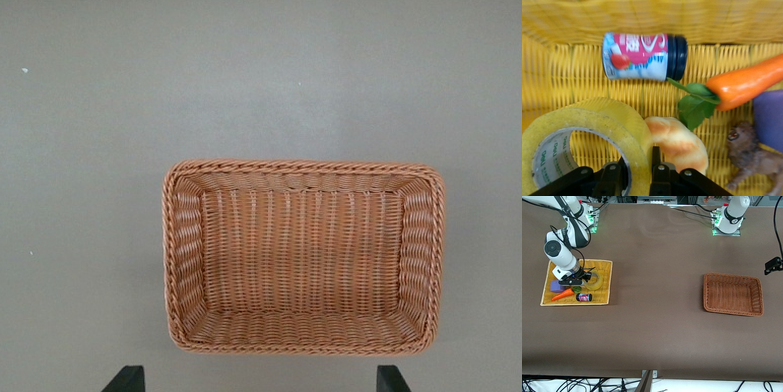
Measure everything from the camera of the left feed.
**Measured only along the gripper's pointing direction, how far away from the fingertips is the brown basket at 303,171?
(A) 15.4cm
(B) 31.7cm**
B

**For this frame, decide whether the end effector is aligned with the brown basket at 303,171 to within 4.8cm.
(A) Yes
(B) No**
B

